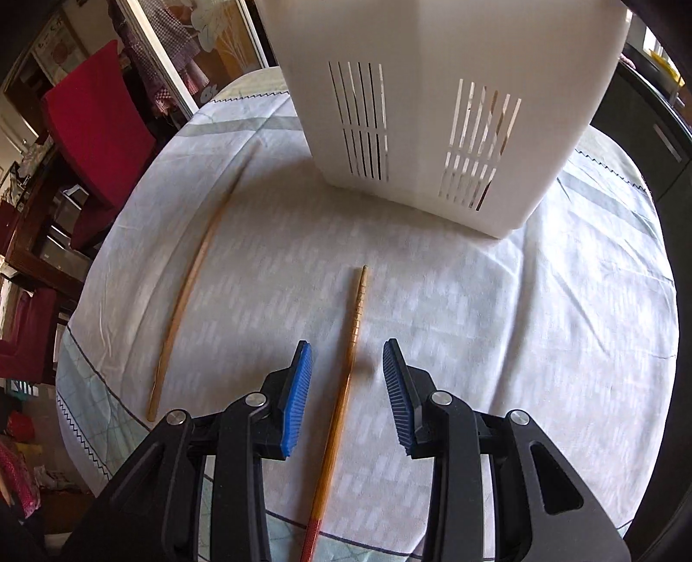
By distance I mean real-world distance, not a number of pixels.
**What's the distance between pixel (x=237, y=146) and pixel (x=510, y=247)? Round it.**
9 inches.

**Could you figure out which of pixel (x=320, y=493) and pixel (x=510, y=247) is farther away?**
Pixel (x=510, y=247).

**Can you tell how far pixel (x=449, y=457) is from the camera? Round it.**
2 inches.

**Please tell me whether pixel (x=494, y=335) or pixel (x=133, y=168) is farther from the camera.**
Pixel (x=133, y=168).

